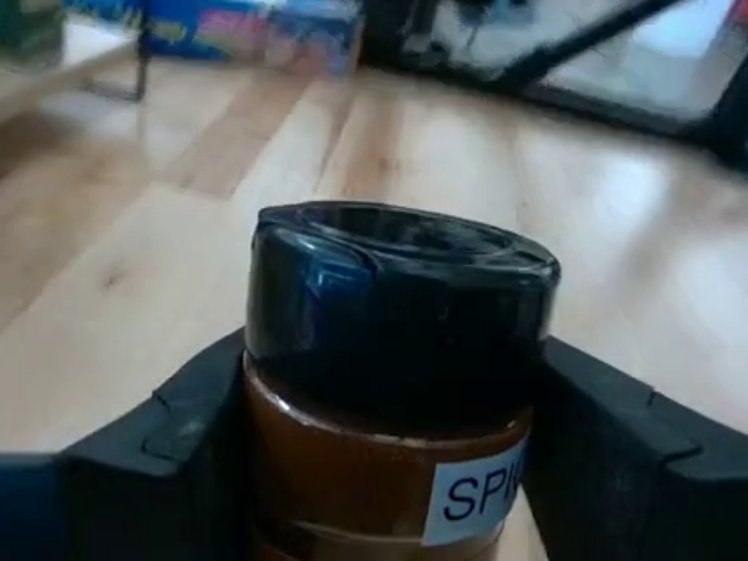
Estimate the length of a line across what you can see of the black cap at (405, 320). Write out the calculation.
Actual size ≈ 3.9 cm
Edge pixels: (250, 286), (540, 350)
Size in pixels = √((540 - 250)² + (350 - 286)²) = 297 px
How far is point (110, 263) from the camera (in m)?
0.259
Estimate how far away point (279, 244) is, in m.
0.072
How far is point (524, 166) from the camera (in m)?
0.458
